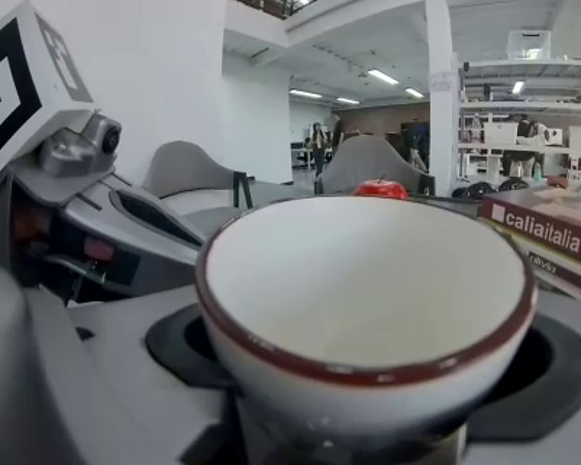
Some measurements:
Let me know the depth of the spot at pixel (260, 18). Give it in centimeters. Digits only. 233.7
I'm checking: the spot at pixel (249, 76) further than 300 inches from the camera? Nope.
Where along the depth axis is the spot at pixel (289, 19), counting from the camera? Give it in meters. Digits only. 2.459
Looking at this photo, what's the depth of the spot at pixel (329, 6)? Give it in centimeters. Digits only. 187.8
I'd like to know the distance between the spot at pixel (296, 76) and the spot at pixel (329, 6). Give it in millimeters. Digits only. 3109
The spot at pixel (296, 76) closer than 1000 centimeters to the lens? Yep.
